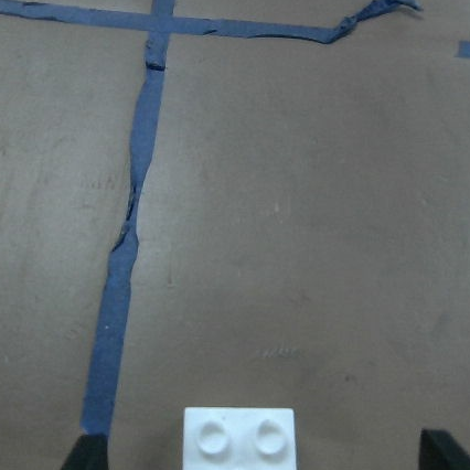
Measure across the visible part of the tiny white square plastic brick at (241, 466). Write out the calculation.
Actual span ≈ 3.1 cm
Edges: (183, 466), (295, 466)
Span in the image = 295 - 183 = 112 px
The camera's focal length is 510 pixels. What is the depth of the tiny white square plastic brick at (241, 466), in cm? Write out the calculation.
Depth = focal length * actual span / span in the image = 510 * 3.1 / 112 = 14.1 cm
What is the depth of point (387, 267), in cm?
18.7
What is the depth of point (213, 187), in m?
0.198
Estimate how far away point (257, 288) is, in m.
0.182
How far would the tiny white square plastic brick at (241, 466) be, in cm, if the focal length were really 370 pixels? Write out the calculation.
Depth = focal length * actual span / span in the image = 370 * 3.1 / 112 = 10.2 cm
